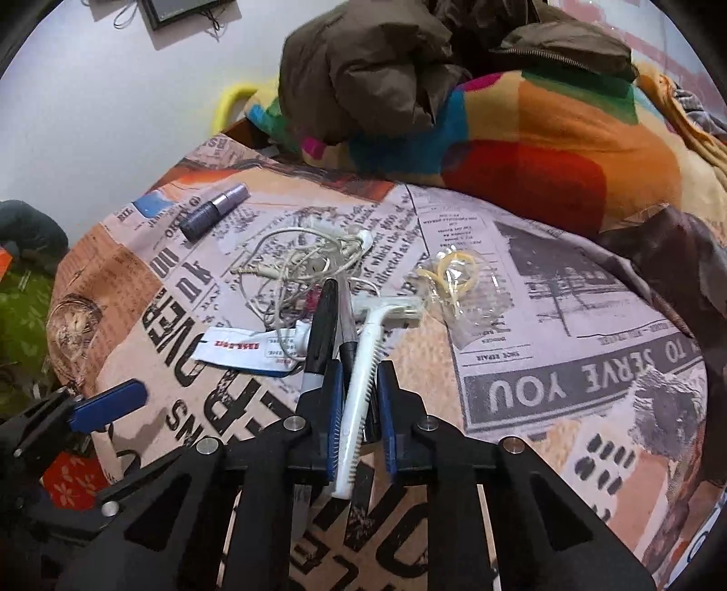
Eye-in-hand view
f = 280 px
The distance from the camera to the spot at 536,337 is 13 centimeters.
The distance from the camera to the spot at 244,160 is 50 centimeters.
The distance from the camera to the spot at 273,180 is 29 centimeters.
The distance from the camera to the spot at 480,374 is 13 centimeters.
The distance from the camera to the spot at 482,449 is 7 centimeters.
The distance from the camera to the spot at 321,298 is 14 centimeters.
